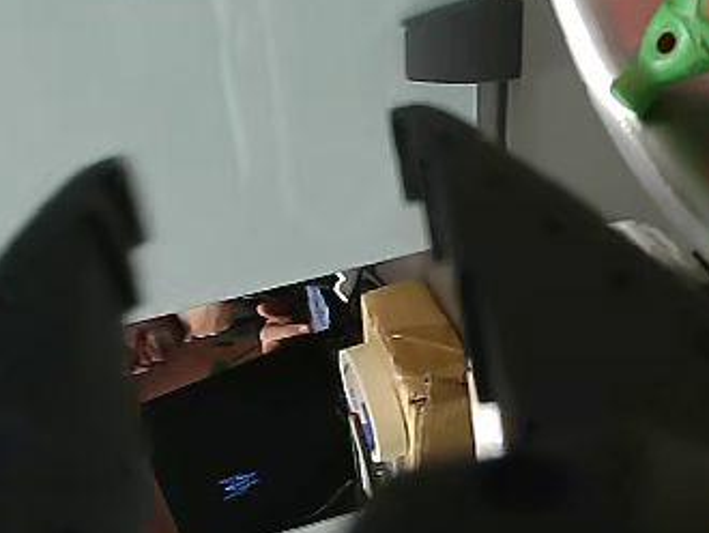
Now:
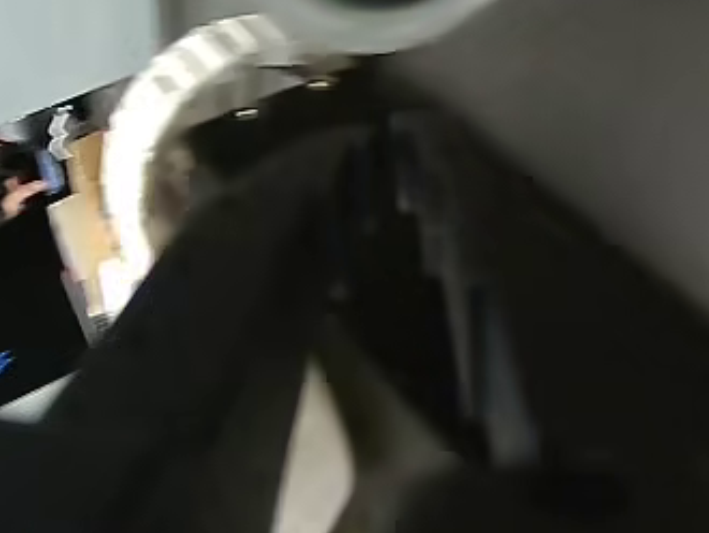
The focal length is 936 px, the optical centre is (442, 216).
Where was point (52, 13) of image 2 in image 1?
[367, 180]
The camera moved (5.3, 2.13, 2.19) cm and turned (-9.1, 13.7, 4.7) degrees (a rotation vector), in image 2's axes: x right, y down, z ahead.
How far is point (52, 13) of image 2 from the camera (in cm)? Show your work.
Match in image 1: (367, 180)
Lens distortion: too large to triangulate
Depth ≈ 51.7 cm
